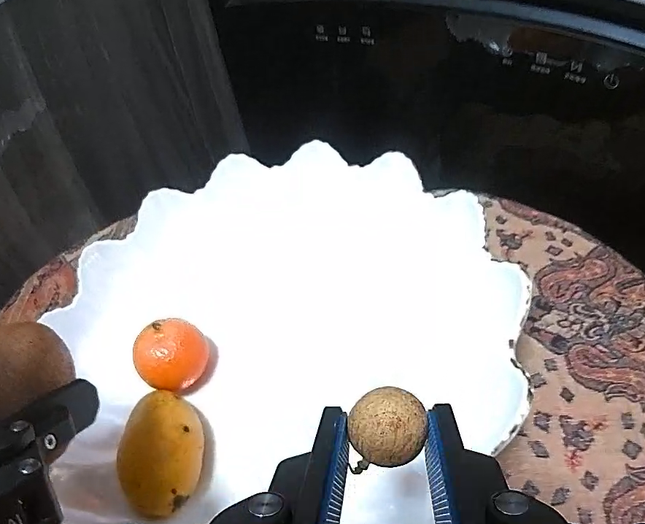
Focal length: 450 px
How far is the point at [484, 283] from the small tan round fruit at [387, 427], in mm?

131mm

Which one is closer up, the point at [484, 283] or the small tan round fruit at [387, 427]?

the small tan round fruit at [387, 427]

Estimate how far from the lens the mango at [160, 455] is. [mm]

200mm

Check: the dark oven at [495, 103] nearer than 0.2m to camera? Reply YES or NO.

NO

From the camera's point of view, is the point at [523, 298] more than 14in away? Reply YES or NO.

NO

